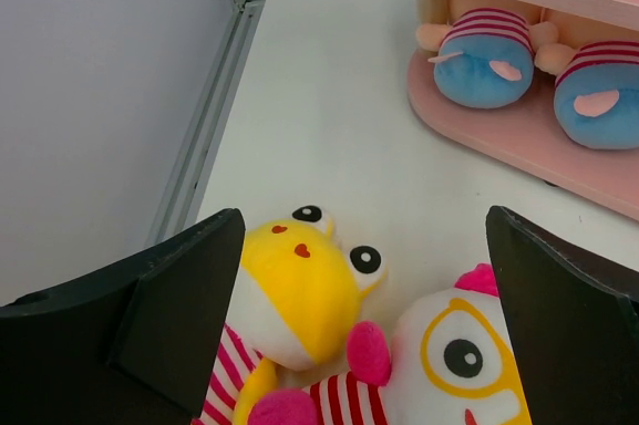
Q1. Estimate the distance between the fingertips and the yellow toy at (301, 289). Measure in inches. Answer in a sentence.
A1. The separation between the fingertips and the yellow toy at (301, 289) measures 5.8 inches.

